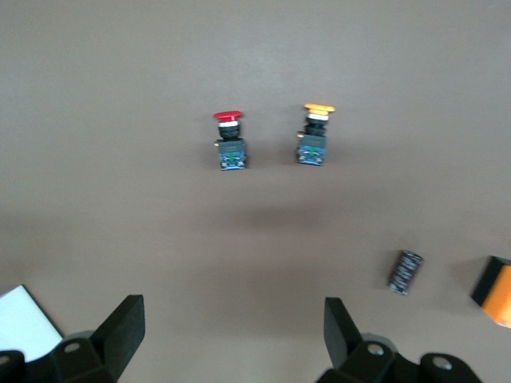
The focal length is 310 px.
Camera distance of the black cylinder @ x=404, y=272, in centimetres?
45.4 centimetres.
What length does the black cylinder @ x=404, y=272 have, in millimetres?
64 millimetres.
